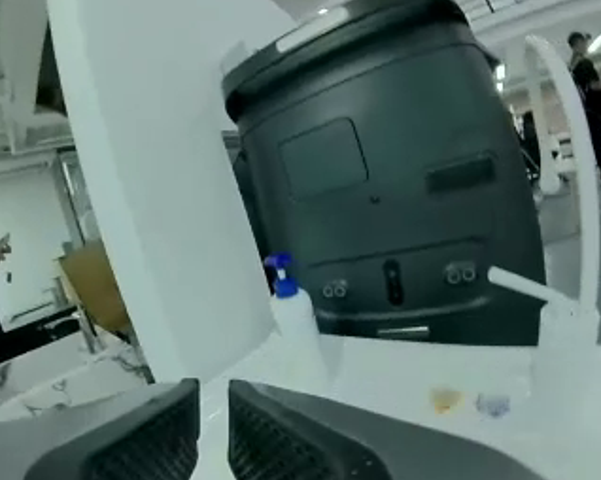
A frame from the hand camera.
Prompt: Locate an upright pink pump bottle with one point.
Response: I don't see an upright pink pump bottle.

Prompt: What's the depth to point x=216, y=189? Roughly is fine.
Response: Around 21 inches.

